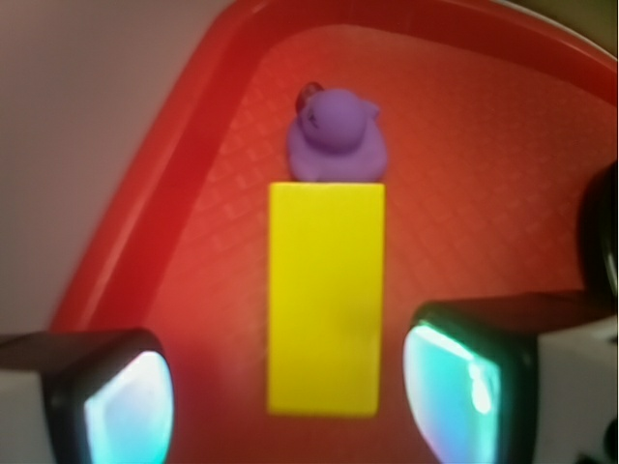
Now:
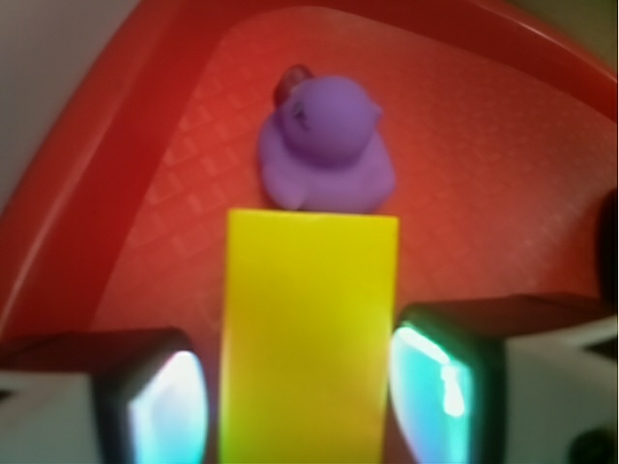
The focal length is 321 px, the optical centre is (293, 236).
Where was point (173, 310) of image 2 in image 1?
[225, 254]
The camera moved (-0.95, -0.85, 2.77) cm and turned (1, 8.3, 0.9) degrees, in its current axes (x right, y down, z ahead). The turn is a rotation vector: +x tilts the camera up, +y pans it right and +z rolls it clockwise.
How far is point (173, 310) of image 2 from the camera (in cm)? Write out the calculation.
In image 1: (225, 254)
Lens distortion: small
With the camera's turn undone = (225, 254) rotated by (-1, -8.3, -0.9) degrees = (175, 262)
Disparity in y = 262 - 310 = -48 px
Pixels from centre = 262 - 236 = 26 px
Depth = (focal length * move down - pixels from centre * move ahead) / disparity = (321 * (-0.85) - 26 * 2.77) / (-48) = (-272.85 - 72.02) / (-48) = -344.87 / (-48) = 7.2 cm
